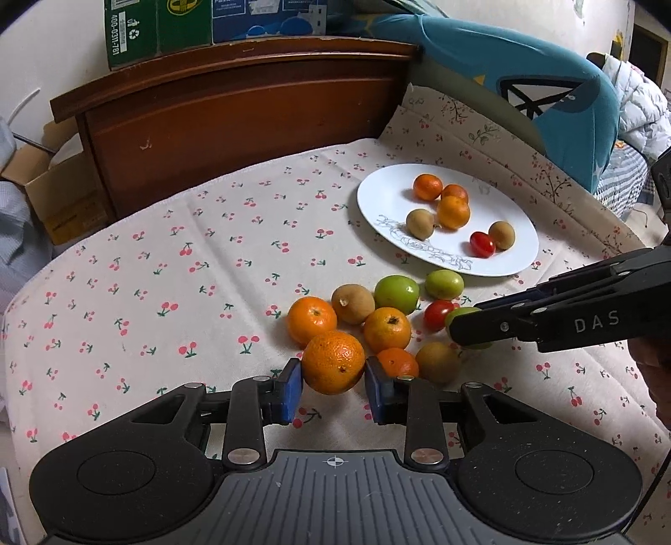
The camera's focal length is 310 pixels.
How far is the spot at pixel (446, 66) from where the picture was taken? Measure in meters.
0.347 meters
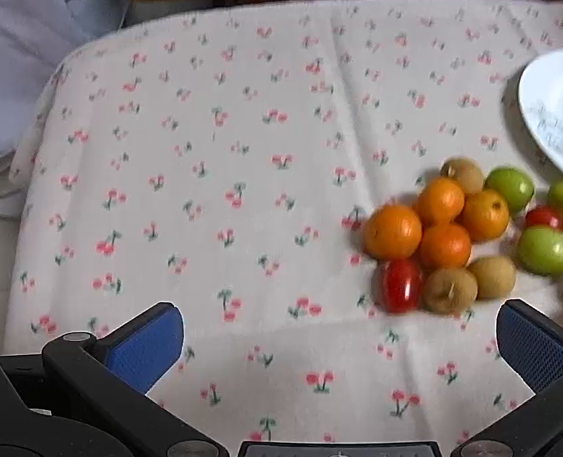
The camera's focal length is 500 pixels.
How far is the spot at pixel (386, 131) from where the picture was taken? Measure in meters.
0.352 meters
